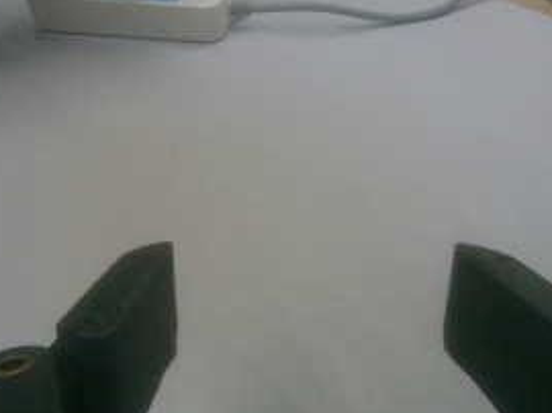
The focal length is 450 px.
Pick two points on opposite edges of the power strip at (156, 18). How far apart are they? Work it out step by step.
Real size ≈ 16.4 cm
Endpoints: (35, 18), (230, 18)
Apparent size = 230 − 35 = 195 px
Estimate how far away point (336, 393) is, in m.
0.171
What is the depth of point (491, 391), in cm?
9.1
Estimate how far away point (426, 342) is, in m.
0.185
